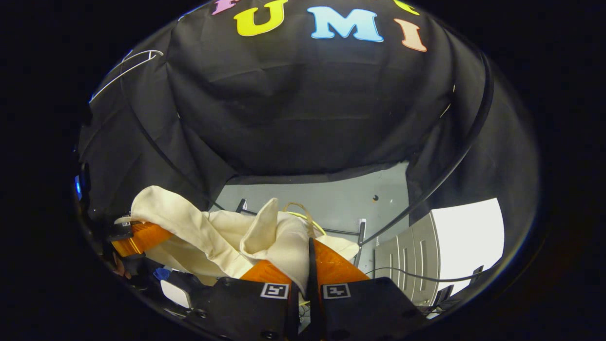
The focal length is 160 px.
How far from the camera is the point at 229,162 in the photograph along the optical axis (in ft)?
3.75

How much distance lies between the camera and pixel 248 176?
1.30m

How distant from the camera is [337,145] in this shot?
1006 millimetres

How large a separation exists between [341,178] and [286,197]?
452mm

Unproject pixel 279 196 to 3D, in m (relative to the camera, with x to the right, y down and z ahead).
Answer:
(-0.182, 0.222, 1.165)

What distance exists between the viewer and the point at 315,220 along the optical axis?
98.9 centimetres

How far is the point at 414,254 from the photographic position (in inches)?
12.92

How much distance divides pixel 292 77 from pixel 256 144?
0.55 m

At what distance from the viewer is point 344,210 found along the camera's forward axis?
1.01m

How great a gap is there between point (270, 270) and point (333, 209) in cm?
100.2

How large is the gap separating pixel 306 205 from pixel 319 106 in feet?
2.44

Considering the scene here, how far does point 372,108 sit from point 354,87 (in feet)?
0.59

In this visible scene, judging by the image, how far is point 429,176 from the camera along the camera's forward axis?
846mm

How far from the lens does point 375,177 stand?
116.2 centimetres

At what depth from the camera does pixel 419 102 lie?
659 mm

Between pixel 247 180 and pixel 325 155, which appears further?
pixel 247 180

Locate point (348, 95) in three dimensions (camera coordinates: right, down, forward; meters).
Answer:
(0.237, -0.447, 0.706)

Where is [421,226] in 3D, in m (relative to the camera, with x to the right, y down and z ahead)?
(0.361, 0.188, 0.344)

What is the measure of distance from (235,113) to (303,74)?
450 mm

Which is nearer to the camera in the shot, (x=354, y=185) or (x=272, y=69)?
(x=272, y=69)

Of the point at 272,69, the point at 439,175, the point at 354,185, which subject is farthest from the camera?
the point at 354,185

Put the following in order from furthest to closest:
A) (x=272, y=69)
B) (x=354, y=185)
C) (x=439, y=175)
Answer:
(x=354, y=185), (x=439, y=175), (x=272, y=69)

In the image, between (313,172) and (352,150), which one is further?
(313,172)
